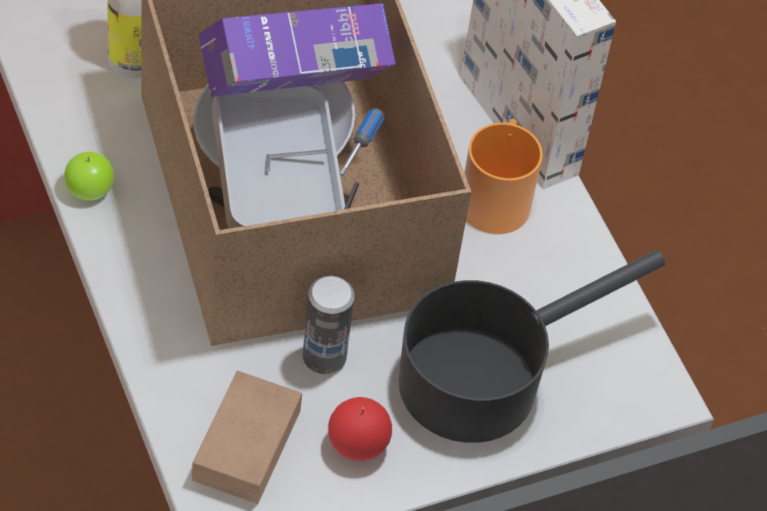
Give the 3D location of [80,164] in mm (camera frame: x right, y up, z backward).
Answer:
(-372, 111, -2825)

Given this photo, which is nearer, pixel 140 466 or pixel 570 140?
pixel 570 140

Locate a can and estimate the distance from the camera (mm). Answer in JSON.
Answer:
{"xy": [327, 324], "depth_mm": 2650}

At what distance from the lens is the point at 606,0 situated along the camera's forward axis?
4.01 m

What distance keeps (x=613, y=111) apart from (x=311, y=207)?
4.092 ft

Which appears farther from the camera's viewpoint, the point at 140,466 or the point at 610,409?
the point at 140,466

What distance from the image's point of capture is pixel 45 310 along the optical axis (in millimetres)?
3516

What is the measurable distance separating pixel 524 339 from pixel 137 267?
48.0 centimetres

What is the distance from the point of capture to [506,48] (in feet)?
9.45

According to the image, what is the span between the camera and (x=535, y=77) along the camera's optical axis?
9.309 ft

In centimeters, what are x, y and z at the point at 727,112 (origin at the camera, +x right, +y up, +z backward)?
(57.9, 24.0, -387.4)

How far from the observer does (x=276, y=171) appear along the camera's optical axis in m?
2.73

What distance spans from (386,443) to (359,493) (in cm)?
6.6

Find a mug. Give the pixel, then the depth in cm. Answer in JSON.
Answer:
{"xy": [502, 176], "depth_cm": 293.2}

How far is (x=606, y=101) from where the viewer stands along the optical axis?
12.688 ft

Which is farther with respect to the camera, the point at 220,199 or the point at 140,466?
the point at 140,466

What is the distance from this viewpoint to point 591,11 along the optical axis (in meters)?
2.73

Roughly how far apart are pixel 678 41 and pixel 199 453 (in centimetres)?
164.3

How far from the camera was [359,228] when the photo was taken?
8.657 feet
